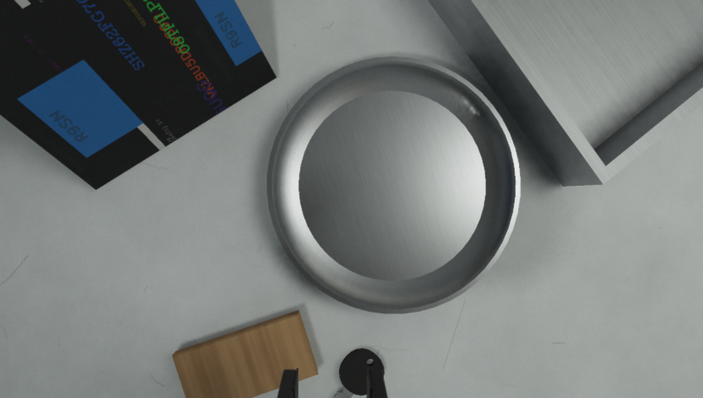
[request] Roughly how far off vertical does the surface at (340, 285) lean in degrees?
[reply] 58 deg
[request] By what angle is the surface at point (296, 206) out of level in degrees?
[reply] 20 deg
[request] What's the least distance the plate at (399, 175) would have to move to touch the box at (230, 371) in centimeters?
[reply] 1.7 cm
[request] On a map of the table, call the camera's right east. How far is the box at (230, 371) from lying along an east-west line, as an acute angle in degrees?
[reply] 17 deg
